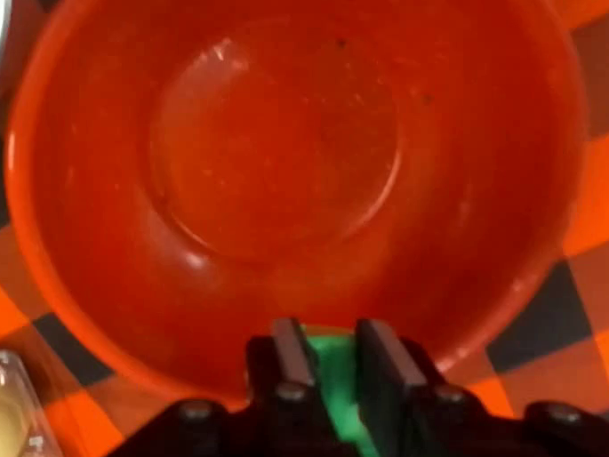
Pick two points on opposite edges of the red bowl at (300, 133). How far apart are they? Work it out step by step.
Physical size ≈ 16.6 cm
Opposite edges: (7, 184), (576, 184)
Size in pixels = 576 − 7 = 569 px
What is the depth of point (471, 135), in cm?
20.8
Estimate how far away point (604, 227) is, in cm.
24.2
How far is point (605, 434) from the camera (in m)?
0.115
